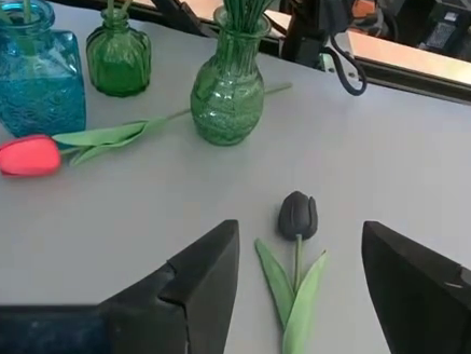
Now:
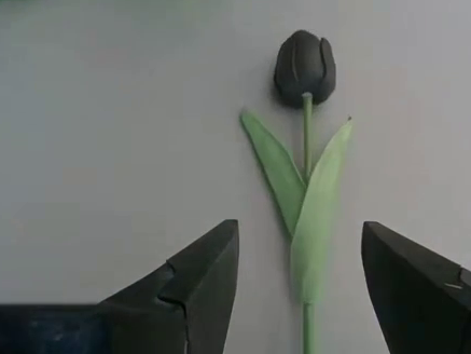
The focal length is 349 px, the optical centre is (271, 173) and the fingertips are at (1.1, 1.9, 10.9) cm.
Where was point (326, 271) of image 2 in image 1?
out of view
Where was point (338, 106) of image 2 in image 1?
[318, 242]
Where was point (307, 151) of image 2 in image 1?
[297, 272]
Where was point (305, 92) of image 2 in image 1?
[298, 233]
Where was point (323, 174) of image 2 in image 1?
[306, 288]
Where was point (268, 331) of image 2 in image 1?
out of view
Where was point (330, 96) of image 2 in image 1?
[313, 236]
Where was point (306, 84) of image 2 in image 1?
[299, 228]
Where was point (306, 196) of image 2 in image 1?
[295, 303]
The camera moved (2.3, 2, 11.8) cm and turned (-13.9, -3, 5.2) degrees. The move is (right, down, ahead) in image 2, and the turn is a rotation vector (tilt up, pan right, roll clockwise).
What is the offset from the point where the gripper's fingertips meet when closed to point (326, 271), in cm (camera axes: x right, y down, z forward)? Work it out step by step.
Same point in image 1: out of view, so can't triangulate
Estimated depth: about 17.0 cm
Right of the camera = (x - centre x) * depth / focal length = (326 - 271) * 17.0 / 349 = 2.7 cm
Down from the camera = (y - centre y) * depth / focal length = (271 - 173) * 17.0 / 349 = 4.8 cm
Offset = (right, down, depth) - fingertips = (2.7, 4.8, 17.0) - (1.1, 1.9, 10.9) = (1.6, 2.9, 6.1) cm
Between the fingers? no
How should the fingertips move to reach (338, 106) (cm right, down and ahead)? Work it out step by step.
Same point in image 1: (318, 242)
Lens distortion: small
Corrected for the turn = (318, 242) rotated by (13.9, 3, -5.2) degrees = (338, 151)
Disparity in y = 151 - 106 = 45 px
Pixels from centre = 151 - 173 = -22 px
Depth = (focal length * move down - pixels from centre * move ahead) / disparity = (349 * 2 - (-22) * 11.8) / 45 = (698 - (-259.6)) / 45 = 957.6 / 45 = 21.3 cm
Right of the camera = (x - centre x) * depth / focal length = (338 - 271) * 21.3 / 349 = 4.1 cm
Down from the camera = (y - centre y) * depth / focal length = (106 - 173) * 21.3 / 349 = -4.1 cm
Offset = (right, down, depth) - fingertips = (4.1, -4.1, 21.3) - (1.1, 1.9, 10.9) = (3.0, -6.0, 10.4) cm
Between the fingers? no
